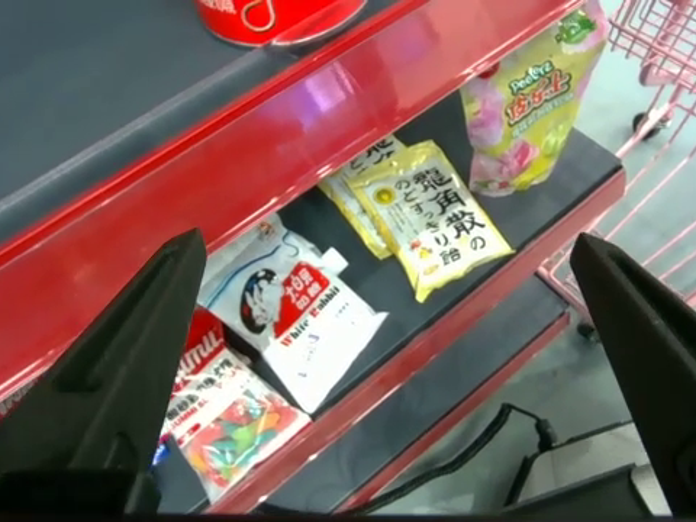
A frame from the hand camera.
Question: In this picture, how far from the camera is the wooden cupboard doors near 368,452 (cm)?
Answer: Can't see any wooden cupboard doors

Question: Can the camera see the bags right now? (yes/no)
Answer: Yes

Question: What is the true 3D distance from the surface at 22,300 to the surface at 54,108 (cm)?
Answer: ~6.8cm

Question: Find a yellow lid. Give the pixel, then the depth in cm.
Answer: Can't see any yellow lid

